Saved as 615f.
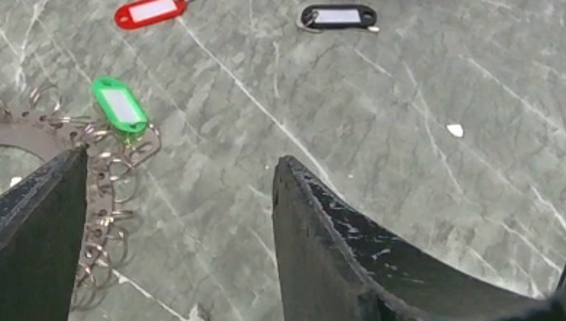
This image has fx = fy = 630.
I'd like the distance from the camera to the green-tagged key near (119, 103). 0.354 m
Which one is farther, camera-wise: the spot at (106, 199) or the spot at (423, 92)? the spot at (423, 92)
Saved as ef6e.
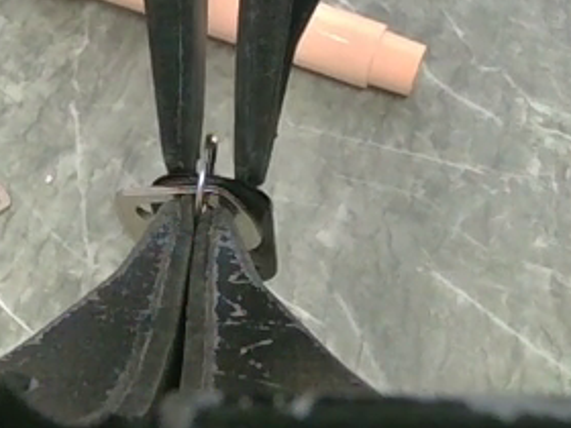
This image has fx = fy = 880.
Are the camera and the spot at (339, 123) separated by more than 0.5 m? no
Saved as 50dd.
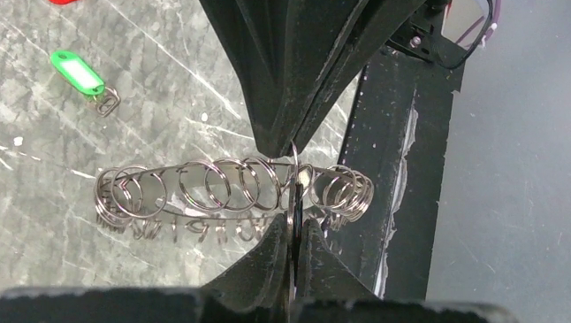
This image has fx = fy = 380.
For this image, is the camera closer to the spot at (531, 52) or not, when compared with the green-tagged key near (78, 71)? no
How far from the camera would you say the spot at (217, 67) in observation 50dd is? 0.377 m
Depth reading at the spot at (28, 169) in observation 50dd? 0.307 m
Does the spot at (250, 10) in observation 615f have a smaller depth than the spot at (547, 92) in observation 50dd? yes
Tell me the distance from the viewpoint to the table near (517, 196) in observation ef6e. 0.384 m
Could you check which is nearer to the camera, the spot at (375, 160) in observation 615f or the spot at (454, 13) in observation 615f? the spot at (375, 160) in observation 615f
